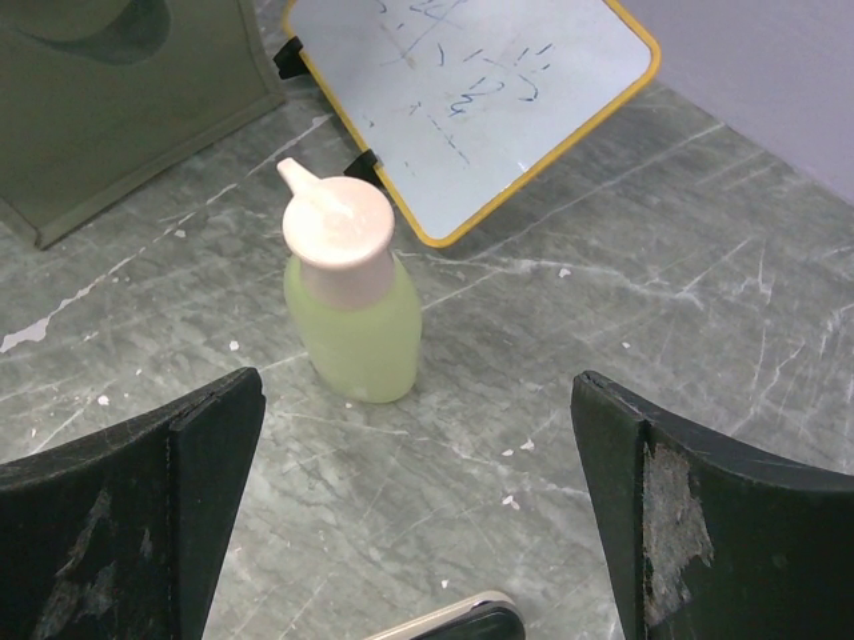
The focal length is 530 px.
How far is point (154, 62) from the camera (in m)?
0.39
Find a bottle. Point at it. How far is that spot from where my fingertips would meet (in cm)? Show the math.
Where the fingertips would meet: pixel (426, 375), depth ≈ 14.9 cm
Bottle: pixel (354, 306), depth ≈ 25.3 cm
Forward = object depth - fingertip depth = 25.3 - 14.9 = 10.4 cm
Right of the fingertips ≈ -3.7 cm
Down from the fingertips ≈ -2.2 cm
Straight-line distance = √(forward² + right² + down²) = √(10.4² + (-3.7)² + (-2.2)²) = 11.3 cm
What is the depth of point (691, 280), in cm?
44.2
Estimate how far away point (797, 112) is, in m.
0.47
